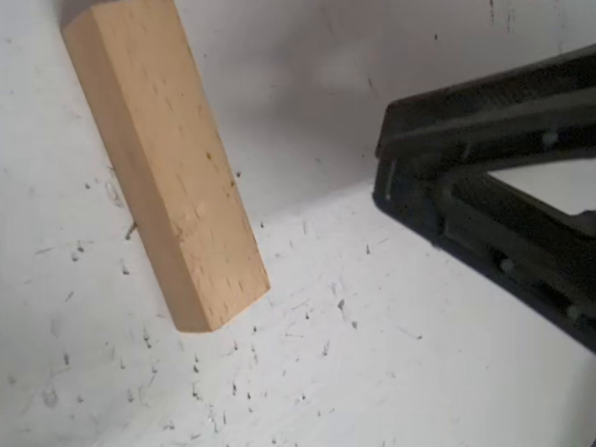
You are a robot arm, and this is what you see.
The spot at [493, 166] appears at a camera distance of 4.9in.
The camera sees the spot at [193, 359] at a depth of 5.9in.
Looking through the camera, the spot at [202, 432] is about 5.9in away.
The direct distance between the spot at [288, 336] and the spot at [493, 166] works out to 3.2in.
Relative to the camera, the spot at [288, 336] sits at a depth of 7.0in.
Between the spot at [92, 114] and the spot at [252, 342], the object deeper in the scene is the spot at [252, 342].
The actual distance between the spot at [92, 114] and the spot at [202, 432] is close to 3.3in.
